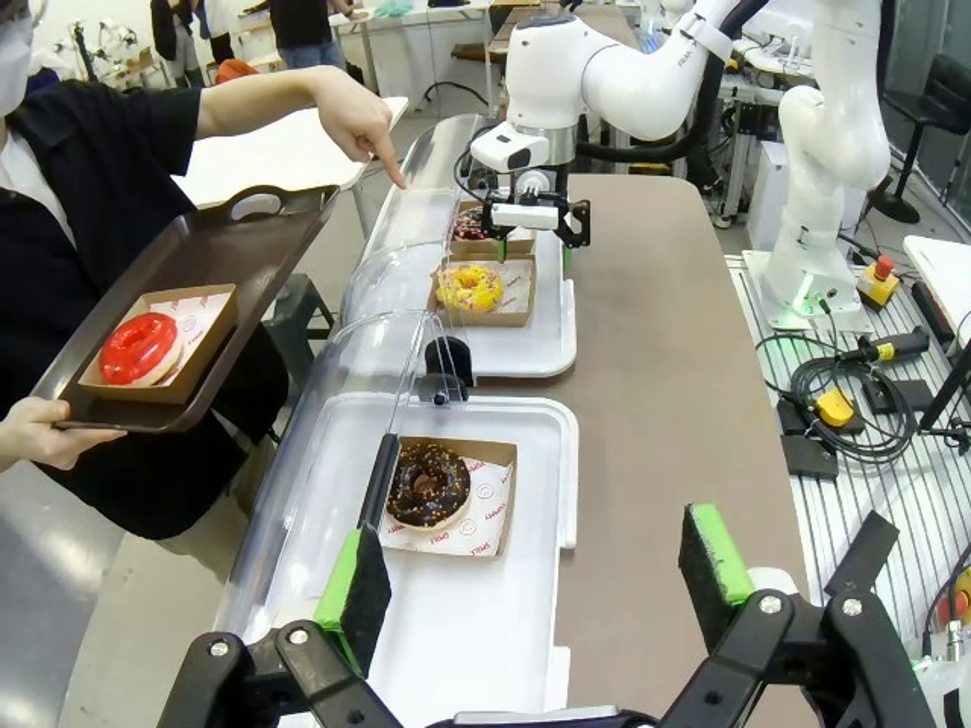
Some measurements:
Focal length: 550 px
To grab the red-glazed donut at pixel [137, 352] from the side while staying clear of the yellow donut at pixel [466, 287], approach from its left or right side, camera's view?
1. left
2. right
1

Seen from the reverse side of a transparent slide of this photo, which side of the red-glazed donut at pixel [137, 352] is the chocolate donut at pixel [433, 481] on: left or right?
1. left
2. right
1

